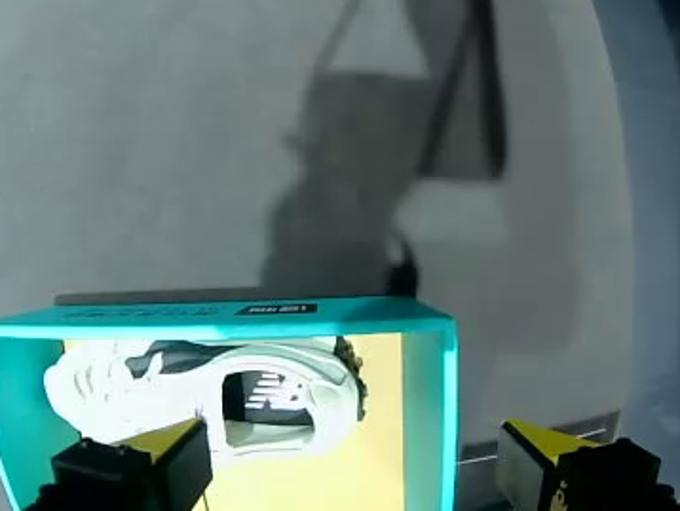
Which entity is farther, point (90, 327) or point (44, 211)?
point (44, 211)

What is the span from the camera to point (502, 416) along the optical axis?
14.40 inches

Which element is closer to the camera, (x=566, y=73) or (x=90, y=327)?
(x=90, y=327)

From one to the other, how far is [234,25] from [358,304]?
1.003ft

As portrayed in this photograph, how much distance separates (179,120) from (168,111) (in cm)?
1.8

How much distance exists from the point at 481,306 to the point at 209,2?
0.424 meters

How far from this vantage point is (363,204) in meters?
0.361

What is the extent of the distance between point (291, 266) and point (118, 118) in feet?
0.790

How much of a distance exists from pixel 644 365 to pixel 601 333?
0.094m

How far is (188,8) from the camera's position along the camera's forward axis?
1.162 ft

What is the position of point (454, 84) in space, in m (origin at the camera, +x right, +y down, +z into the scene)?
(0.111, -0.172, 0.363)

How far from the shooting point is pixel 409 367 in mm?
327

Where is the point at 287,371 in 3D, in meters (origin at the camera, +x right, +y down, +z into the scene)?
(-0.036, 0.079, 0.266)

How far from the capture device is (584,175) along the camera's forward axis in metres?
0.368

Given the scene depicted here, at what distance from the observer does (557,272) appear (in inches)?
14.47

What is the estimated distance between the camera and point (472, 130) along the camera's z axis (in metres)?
0.364

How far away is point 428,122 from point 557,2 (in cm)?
25.6

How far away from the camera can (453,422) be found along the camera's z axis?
0.226 m

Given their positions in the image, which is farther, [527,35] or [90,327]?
[527,35]

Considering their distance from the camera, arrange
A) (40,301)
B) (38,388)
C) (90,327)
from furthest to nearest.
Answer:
(40,301) → (38,388) → (90,327)

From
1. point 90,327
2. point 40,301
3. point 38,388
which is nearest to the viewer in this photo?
point 90,327

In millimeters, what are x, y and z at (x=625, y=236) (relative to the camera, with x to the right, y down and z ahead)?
(320, -27, 371)

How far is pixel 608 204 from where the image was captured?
0.370 metres
